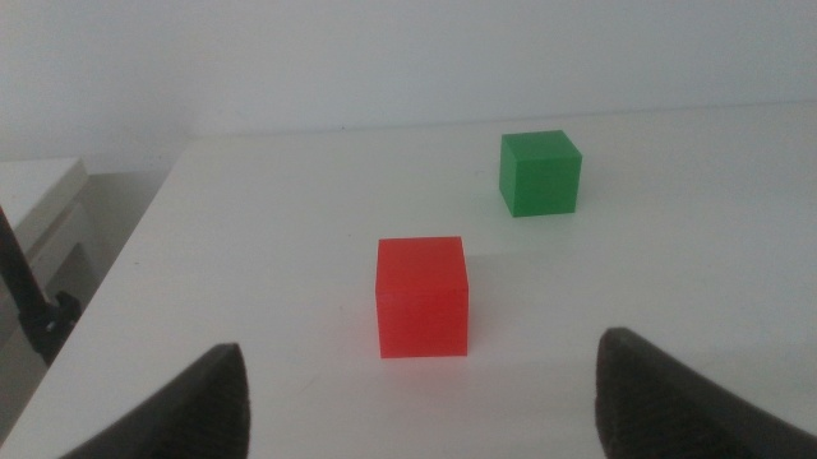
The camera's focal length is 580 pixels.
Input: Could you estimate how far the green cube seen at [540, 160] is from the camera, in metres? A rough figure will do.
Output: 0.42 metres.
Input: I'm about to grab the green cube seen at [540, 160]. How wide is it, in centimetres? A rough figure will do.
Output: 6 centimetres.
